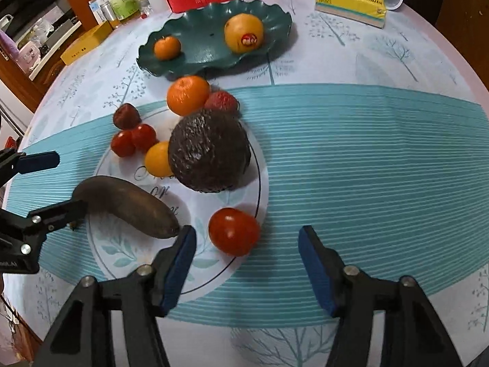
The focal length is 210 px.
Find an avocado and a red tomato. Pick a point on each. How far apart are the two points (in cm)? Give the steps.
Avocado: pixel (209, 151), depth ≈ 12.7 cm
Red tomato: pixel (234, 231), depth ≈ 12.9 cm
Offset across the image ≈ 5.2 cm
Depth offset = 12.9 - 12.7 = 0.2 cm
Distance = sqrt(offset across the image^2 + depth offset^2) = sqrt(5.2^2 + 0.2^2) = 5.2 cm
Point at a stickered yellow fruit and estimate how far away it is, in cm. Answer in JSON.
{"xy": [244, 33], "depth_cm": 20.5}
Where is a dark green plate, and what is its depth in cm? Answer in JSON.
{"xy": [205, 41], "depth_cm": 26.3}
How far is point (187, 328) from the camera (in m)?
0.126
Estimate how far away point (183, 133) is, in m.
0.134
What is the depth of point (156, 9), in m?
0.396
